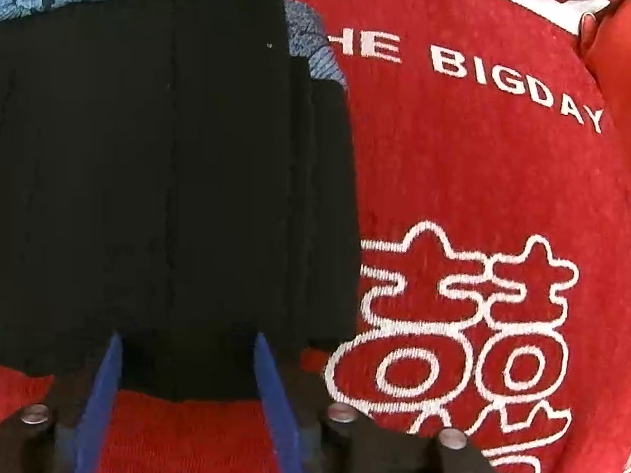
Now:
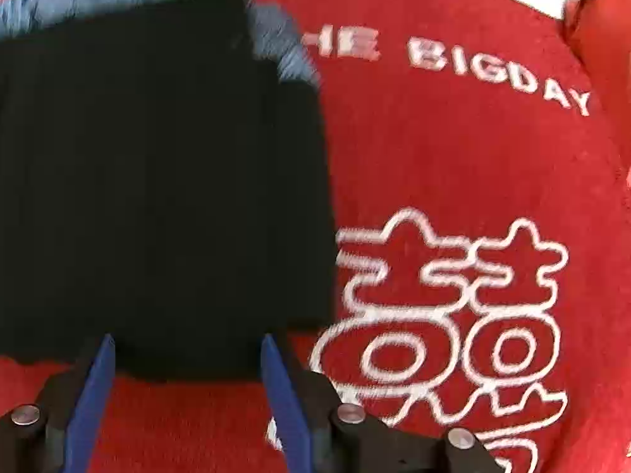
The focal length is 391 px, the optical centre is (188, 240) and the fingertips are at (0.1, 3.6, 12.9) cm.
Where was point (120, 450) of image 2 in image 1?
[120, 466]
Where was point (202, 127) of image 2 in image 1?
[228, 126]
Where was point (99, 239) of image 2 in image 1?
[113, 243]
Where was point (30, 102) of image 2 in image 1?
[40, 90]
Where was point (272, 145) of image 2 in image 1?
[300, 149]
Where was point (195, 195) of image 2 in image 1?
[219, 199]
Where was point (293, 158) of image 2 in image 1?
[321, 164]
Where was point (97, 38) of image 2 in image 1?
[115, 27]
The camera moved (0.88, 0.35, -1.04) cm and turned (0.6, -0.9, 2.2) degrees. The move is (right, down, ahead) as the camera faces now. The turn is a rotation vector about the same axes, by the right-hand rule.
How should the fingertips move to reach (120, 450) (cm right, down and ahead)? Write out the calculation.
In image 1: (120, 466)
Lens distortion: too large to triangulate
Depth by eye ≈ 17.3 cm
Right of the camera ≈ -3.4 cm
Down from the camera ≈ 10.5 cm
Offset = (right, down, depth) - fingertips = (-3.4, 10.5, 17.3) - (0.1, 3.6, 12.9) = (-3.5, 6.9, 4.4) cm
Is that point where the fingertips would close? no
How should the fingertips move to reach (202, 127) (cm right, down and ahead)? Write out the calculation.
In image 1: (228, 126)
Lens distortion: small
Corrected for the turn = (228, 126) rotated by (-0.6, 0.9, -2.2) degrees = (230, 129)
Disparity in x = 230 - 202 = 28 px
Pixels from centre = 230 - 188 = 42 px
Depth = (focal length * move right - pixels from centre * move ahead) / disparity = (391 * 0.88 - 42 * (-1.04)) / 28 = (344.08 - (-43.68)) / 28 = 387.76 / 28 = 13.8 cm
Right of the camera = (x - centre x) * depth / focal length = (202 - 188) * 13.8 / 391 = 0.5 cm
Down from the camera = (y - centre y) * depth / focal length = (127 - 240) * 13.8 / 391 = -4.0 cm
Offset = (right, down, depth) - fingertips = (0.5, -4.0, 13.8) - (0.1, 3.6, 12.9) = (0.4, -7.6, 0.9) cm
Is that point where the fingertips would close? no
